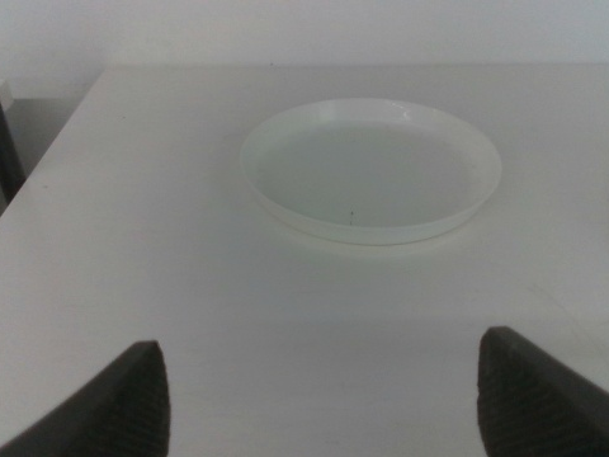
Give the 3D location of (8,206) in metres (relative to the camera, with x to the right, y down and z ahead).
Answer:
(-0.216, -0.016, 0.426)

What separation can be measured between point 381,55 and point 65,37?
32.2cm

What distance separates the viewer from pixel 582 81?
0.557m

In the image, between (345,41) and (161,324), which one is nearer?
(161,324)

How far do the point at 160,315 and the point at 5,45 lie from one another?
43.6cm

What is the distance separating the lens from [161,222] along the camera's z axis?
378 mm

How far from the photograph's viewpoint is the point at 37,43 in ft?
1.952

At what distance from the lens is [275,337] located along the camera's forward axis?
29.4 cm

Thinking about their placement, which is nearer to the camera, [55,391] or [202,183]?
[55,391]

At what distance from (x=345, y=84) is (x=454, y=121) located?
149 millimetres

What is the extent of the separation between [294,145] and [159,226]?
0.134m

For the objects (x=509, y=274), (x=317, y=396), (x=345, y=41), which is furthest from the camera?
(x=345, y=41)

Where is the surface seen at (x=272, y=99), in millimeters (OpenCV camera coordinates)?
(-30, -120, 536)

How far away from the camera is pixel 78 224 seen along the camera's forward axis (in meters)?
0.379

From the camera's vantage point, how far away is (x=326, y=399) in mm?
262

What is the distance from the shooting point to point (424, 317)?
0.994ft

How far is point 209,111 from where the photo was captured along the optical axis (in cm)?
51.9

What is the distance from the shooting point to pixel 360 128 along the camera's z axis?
0.478 m

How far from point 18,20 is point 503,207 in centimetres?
50.2

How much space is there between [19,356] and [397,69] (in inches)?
17.69

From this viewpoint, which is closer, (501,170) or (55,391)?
(55,391)

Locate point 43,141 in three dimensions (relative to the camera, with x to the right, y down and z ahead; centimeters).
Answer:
(-29.6, -9.9, 66.2)

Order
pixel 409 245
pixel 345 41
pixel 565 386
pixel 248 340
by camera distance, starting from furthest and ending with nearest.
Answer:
pixel 345 41 > pixel 409 245 > pixel 248 340 > pixel 565 386
